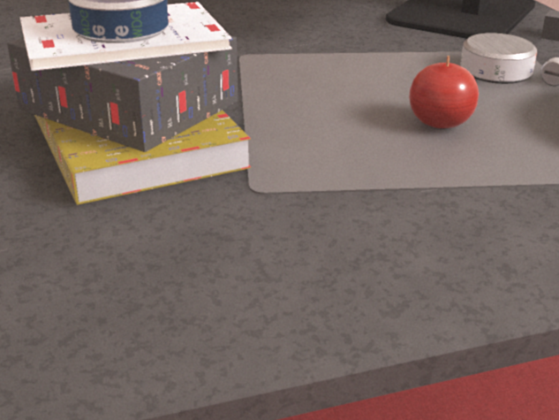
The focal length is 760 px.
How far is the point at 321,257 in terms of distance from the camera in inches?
22.32

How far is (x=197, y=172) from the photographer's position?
26.15 inches

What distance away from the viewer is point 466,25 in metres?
1.02

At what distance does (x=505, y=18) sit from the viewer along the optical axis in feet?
3.46

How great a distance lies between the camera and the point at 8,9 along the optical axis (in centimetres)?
109.5

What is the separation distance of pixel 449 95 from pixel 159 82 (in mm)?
277

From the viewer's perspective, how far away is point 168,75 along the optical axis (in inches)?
25.11

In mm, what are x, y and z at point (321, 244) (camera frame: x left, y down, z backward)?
(-33, 26, -582)

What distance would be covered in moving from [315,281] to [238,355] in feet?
0.30

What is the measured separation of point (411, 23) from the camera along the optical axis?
103.5 centimetres

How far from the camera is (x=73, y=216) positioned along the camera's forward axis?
0.61 m

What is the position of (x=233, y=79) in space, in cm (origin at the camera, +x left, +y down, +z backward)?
(4.4, -12.4, -71.9)

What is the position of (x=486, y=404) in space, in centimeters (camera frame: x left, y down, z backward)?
(-42.6, 40.1, -155.7)

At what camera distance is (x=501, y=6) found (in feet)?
3.62
